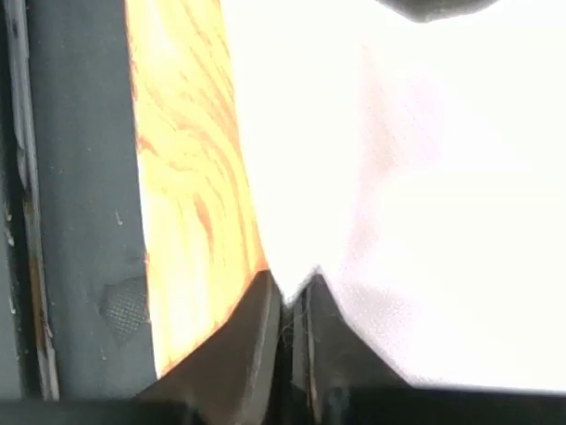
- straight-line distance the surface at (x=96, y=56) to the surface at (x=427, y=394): 164 millimeters.
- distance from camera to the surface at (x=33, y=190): 184 millimeters.
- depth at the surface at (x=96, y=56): 174 millimeters.
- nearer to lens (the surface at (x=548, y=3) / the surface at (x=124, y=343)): The surface at (x=548, y=3).
